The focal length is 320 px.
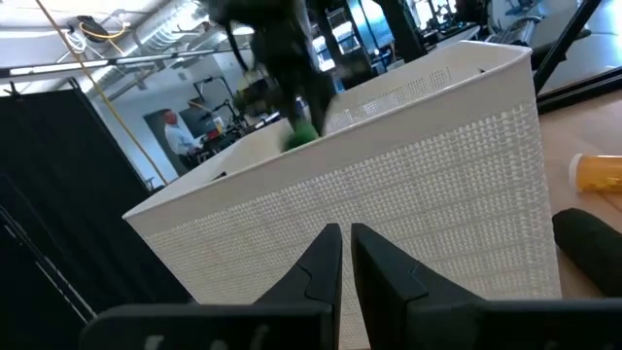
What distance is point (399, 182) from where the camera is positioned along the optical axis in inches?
8.49

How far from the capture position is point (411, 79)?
427mm

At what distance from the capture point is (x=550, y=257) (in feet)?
0.743

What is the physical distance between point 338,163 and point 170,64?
5.012 meters

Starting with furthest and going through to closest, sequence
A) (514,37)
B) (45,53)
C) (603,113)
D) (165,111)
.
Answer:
(165,111), (45,53), (514,37), (603,113)

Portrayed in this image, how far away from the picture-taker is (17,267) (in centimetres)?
161.7

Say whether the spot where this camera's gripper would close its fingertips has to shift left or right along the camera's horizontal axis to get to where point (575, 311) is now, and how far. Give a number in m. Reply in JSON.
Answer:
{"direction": "right", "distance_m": 0.019}

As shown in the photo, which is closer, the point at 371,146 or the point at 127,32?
the point at 371,146

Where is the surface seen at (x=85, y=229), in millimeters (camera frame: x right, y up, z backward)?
(-1405, -317, -1914)

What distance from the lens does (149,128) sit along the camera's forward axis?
13.720 feet

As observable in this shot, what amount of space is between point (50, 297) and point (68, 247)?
0.271 meters

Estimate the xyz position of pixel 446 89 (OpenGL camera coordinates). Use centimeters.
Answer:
(7.8, 5.2, -18.5)

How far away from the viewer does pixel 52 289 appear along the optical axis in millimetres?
1693

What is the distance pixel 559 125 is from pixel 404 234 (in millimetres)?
518

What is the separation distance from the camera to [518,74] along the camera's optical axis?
0.570 feet

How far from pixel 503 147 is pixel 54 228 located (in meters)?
2.276

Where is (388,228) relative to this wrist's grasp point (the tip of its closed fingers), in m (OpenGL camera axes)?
(0.046, -0.019, -0.125)

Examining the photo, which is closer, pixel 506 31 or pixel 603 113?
pixel 603 113

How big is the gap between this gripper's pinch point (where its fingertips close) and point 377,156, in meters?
0.111

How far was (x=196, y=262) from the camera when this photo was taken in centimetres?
29.3

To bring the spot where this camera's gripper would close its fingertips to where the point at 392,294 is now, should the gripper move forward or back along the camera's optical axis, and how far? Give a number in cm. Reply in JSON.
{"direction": "back", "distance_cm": 4.3}

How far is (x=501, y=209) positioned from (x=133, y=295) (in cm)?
232.3

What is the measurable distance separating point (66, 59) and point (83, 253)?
9.496 ft

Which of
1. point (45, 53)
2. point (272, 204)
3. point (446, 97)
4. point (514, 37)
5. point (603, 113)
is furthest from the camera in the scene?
point (45, 53)

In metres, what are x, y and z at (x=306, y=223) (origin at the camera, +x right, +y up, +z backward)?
(-0.005, -0.035, -0.246)

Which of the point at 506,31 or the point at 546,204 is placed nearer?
the point at 546,204

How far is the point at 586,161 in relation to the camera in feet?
1.211
